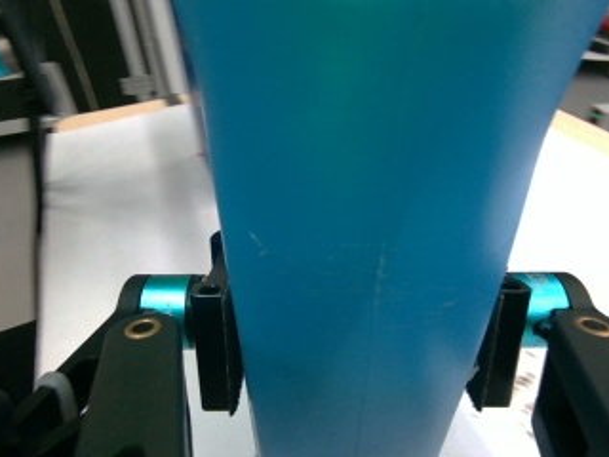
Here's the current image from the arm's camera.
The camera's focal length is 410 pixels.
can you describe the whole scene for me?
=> a smooth blue object with a few light scratches fills the middle of the view, with black gripper fingers on either side of it. the gripper has shiny teal parts, and behind it there's a white surface with a light wood-coloured edge. the background is blurry, with some dark areas at the top left.
Can you tell how far the surface at [520, 305] is from the camera?
=> About 8.0 cm
What distance is the point near [391, 191] from the camera at?
=> About 4.9 cm
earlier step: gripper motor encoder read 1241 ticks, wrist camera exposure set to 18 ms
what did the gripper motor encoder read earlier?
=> it read 1241 ticks.
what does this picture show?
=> a close-up of a scuffed blue object between the two black fingers of a gripper, above a white surface.
